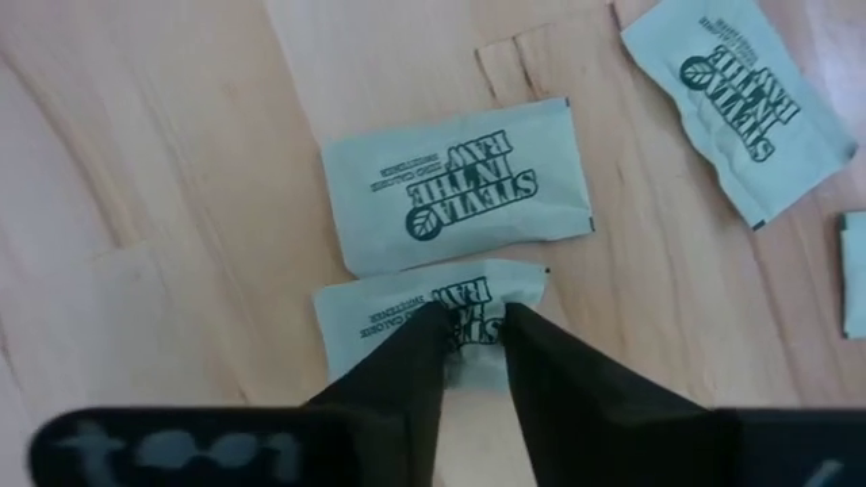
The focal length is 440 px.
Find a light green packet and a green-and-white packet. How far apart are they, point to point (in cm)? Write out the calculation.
Light green packet: at (774, 141), depth ≈ 10.2 cm
Green-and-white packet: at (455, 188), depth ≈ 9.5 cm
Offset in the image plane ≈ 7.7 cm
Depth offset = 10.2 - 9.5 = 0.7 cm
Distance = √(offset in the image plane² + depth offset²) = √(7.7² + 0.7²) = 7.7 cm
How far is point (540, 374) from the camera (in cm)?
7.9
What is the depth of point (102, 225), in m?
0.088
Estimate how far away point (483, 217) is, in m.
0.096
